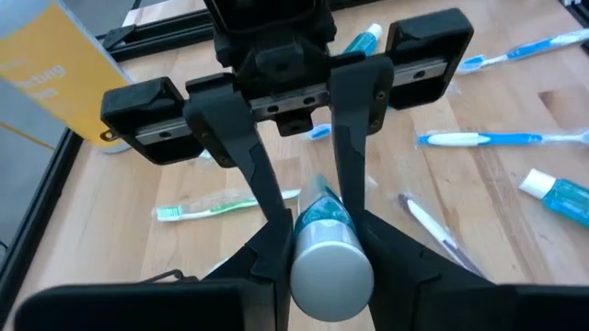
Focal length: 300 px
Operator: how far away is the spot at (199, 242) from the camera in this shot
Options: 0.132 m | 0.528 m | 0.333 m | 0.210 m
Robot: 0.333 m
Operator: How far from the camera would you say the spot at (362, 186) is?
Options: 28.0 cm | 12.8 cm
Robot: 12.8 cm
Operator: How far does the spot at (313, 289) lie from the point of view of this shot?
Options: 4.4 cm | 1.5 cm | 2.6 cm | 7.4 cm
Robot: 7.4 cm
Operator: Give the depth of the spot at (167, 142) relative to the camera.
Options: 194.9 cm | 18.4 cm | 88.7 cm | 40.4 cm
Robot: 18.4 cm
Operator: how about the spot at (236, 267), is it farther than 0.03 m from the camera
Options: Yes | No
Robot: Yes
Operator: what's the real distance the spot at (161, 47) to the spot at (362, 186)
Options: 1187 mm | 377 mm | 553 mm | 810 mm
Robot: 553 mm
